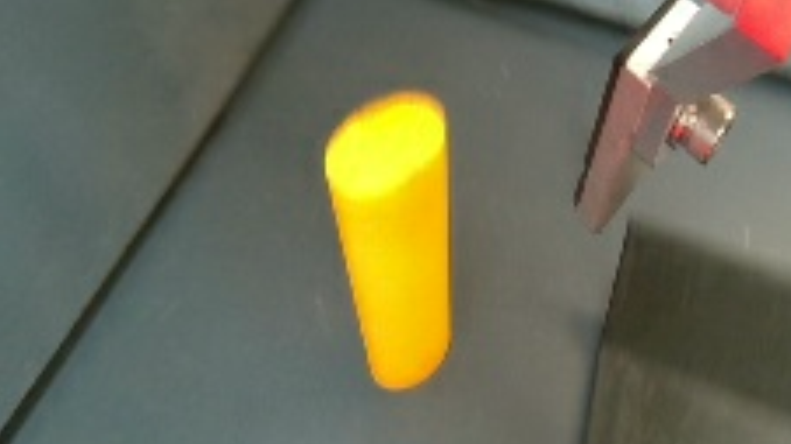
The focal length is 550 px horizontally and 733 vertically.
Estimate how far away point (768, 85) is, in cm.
29.4
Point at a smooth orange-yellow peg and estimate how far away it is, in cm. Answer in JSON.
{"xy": [386, 166], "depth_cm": 14.6}
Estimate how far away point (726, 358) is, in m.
0.207
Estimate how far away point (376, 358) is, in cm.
20.8
